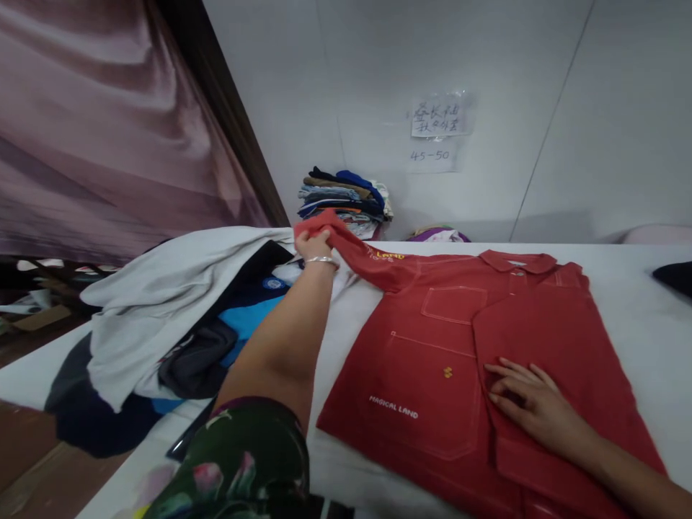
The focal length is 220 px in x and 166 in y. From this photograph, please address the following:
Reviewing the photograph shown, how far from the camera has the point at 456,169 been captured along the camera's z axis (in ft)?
3.931

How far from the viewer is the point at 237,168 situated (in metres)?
1.772

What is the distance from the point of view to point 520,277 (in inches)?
22.13

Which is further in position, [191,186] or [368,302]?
[191,186]

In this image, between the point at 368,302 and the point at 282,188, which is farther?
the point at 282,188

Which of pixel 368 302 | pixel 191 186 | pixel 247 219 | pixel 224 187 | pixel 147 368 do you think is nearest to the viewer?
pixel 147 368

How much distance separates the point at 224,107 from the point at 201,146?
58.3 cm

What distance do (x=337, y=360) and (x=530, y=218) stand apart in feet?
5.030

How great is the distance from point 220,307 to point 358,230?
0.821m

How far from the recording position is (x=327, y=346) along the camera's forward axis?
0.470 metres

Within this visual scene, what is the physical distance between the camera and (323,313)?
348mm

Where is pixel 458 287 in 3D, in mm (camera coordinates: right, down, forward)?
(299, 99, 566)

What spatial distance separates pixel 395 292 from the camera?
59.0 cm

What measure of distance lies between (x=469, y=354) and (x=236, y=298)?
1.658 ft

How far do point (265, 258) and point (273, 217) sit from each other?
1.656 m

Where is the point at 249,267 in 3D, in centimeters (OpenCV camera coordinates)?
(-23.0, 2.7, 57.3)

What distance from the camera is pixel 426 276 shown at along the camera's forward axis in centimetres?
62.1

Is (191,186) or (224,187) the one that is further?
(224,187)

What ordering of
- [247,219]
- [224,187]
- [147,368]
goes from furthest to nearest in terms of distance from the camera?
[247,219], [224,187], [147,368]

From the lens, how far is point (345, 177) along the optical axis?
4.217 ft

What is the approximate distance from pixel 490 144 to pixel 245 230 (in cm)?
126.8

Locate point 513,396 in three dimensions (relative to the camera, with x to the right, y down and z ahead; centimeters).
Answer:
(24.4, 26.5, 29.9)

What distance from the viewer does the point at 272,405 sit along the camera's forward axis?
195 mm
